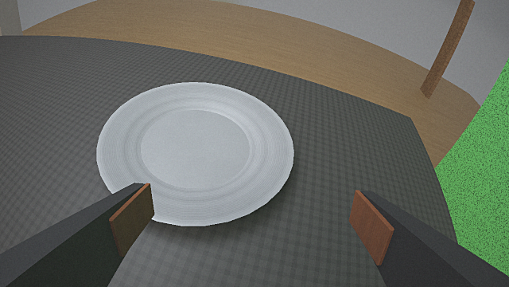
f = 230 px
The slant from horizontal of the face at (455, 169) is 90 deg.
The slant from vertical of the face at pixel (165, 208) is 71 deg.
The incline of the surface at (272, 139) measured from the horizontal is 19 deg.
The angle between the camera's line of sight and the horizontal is 43 deg.
